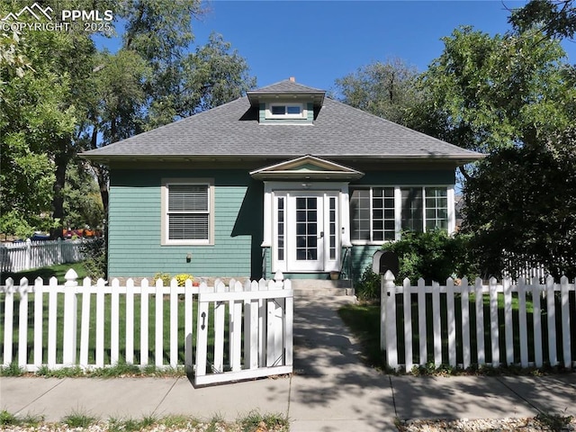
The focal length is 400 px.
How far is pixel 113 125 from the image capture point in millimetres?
24734

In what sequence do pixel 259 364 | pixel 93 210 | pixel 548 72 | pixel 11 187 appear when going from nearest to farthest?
pixel 259 364 < pixel 11 187 < pixel 548 72 < pixel 93 210

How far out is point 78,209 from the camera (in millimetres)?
42219

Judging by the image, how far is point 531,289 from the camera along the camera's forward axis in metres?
4.89

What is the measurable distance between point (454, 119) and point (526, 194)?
15.6 m

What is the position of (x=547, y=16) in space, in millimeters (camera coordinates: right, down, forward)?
(4611, -3540, 7043)

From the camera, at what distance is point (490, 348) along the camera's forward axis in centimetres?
572

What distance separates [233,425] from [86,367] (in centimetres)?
229

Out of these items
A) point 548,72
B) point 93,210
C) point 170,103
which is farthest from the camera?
point 93,210

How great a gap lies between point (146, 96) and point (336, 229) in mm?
20839

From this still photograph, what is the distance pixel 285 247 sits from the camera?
35.8ft

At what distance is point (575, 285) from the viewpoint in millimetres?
4832

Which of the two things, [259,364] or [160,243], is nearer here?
[259,364]

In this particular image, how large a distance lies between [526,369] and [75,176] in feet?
144

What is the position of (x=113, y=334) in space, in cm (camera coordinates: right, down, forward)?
(-212, 144, 482)

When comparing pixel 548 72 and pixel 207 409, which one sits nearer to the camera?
pixel 207 409

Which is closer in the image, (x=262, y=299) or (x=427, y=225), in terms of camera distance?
(x=262, y=299)

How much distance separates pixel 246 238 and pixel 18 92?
271 inches

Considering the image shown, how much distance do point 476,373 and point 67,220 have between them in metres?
44.4

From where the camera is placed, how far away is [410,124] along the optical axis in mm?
23266

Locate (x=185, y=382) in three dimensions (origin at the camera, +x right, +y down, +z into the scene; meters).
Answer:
(-1.16, 1.89, 4.51)

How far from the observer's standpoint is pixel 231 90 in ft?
93.6

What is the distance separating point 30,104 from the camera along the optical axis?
10.4 meters
